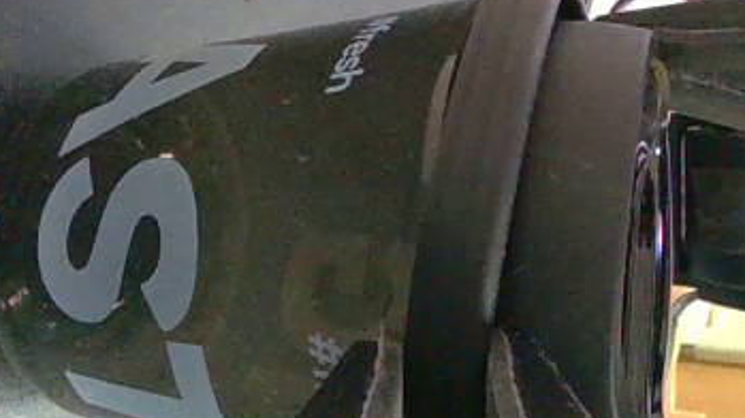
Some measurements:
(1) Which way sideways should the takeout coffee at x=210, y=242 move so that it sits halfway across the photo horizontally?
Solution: right
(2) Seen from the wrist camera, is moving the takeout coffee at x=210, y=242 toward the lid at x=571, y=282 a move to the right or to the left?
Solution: right
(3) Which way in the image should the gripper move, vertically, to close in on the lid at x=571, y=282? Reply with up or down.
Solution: up
